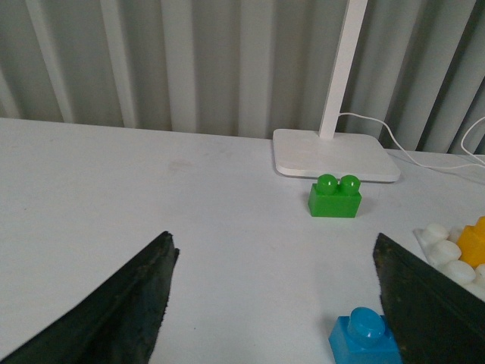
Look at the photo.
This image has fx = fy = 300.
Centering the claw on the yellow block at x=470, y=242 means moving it 0.256 m to the right and 0.163 m down.
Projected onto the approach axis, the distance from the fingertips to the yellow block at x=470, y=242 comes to 0.190 m.
